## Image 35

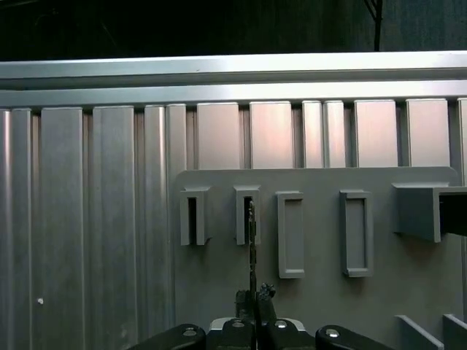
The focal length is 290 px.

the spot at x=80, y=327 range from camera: 0.212 m
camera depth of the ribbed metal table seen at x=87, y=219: 0.214 m
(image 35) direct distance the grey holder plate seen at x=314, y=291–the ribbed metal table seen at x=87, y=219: 0.174 m
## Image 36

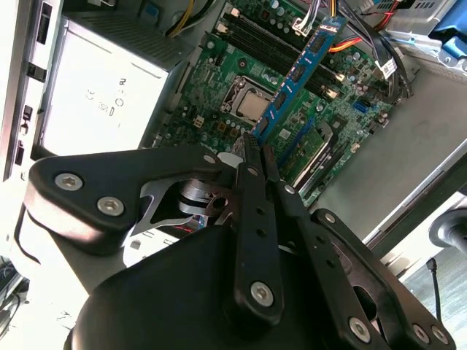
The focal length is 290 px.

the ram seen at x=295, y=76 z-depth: 0.164 m
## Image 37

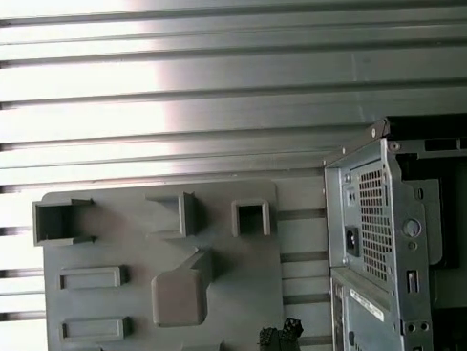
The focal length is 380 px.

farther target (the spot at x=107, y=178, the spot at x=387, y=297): the spot at x=107, y=178
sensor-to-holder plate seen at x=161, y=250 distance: 0.350 m
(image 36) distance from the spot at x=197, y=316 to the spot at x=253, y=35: 0.320 m
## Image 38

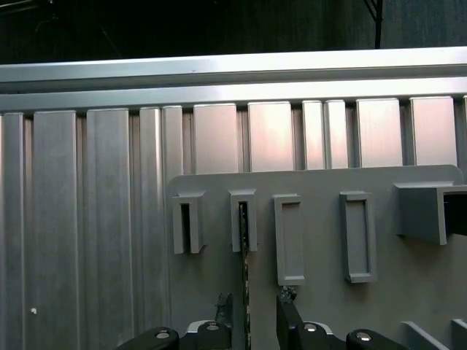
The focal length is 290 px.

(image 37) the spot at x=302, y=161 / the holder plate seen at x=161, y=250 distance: 0.155 m
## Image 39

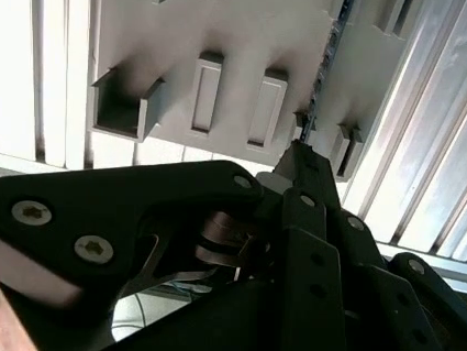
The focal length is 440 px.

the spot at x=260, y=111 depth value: 0.323 m
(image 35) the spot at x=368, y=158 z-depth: 0.215 m
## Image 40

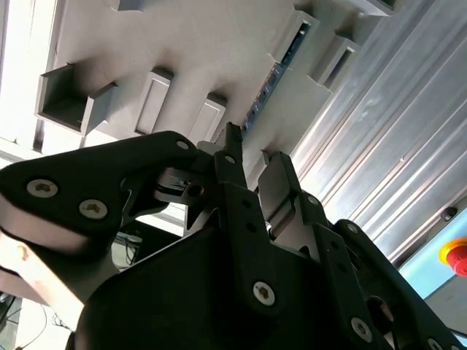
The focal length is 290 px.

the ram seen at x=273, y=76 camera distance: 0.217 m
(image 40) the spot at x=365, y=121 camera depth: 0.254 m
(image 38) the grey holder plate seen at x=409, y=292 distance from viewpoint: 0.200 m
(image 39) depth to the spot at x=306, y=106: 0.326 m
